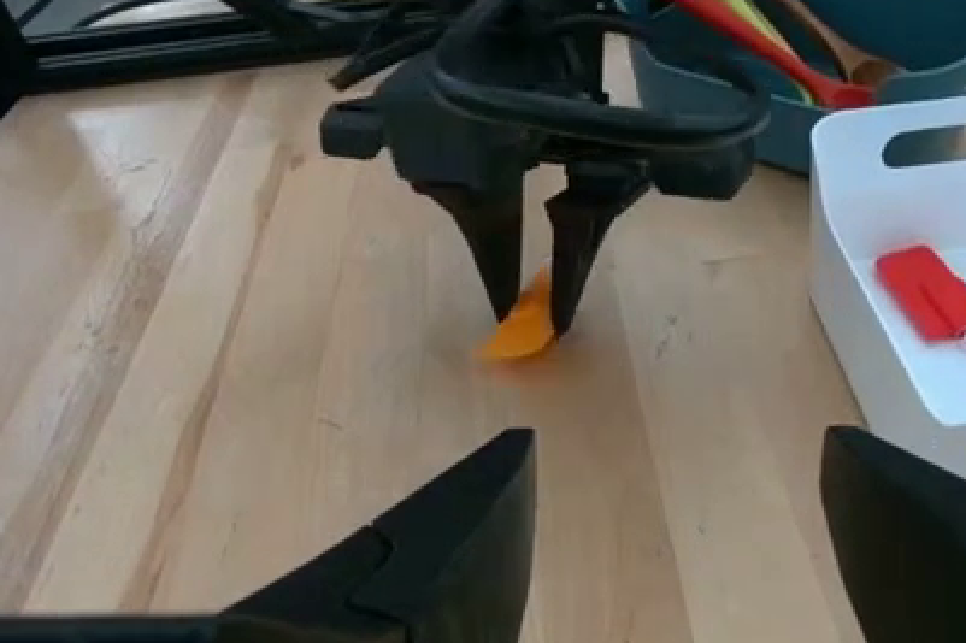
Along the approach direction, how far is the red spatula at x=935, y=295 past the fingertips?
232 mm

What's the horizontal offset of the red spatula at x=935, y=295 from the tool tip in this view?
right 137 mm

